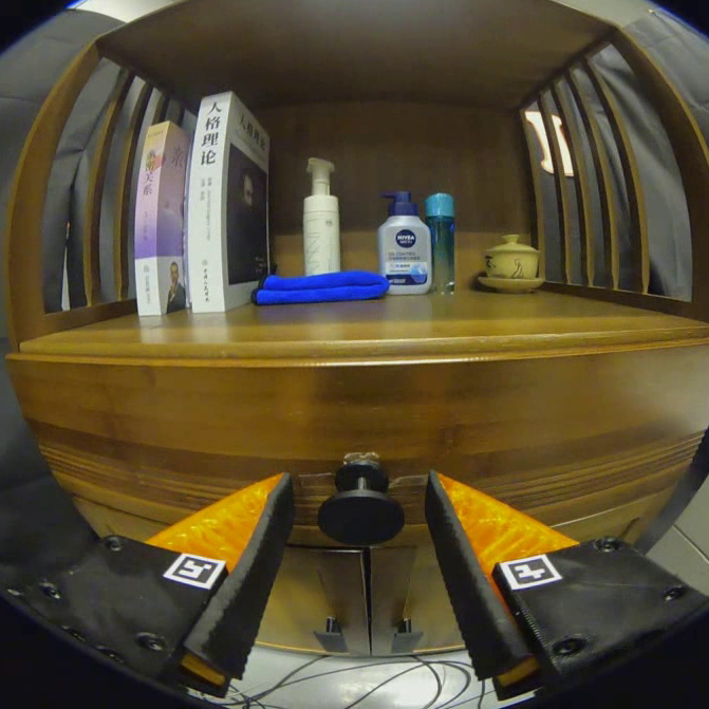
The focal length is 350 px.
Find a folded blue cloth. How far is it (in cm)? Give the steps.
Position in the image: (321, 287)
Edge pixels: (255, 291), (388, 284)
Apparent size = √((388 − 255)² + (291 − 284)²) = 133 px
True size ≈ 13.2 cm
Distance = focal length × true size ÷ apparent size = 350 × 13.2 ÷ 133 = 34.7 cm
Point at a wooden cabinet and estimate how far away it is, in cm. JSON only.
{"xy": [360, 413], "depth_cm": 15.1}
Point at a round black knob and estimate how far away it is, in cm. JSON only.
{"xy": [360, 506], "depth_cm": 11.4}
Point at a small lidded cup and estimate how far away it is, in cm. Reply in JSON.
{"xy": [511, 261], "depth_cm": 37.9}
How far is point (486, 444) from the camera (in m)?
0.155
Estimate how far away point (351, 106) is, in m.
0.422
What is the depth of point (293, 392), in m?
0.146
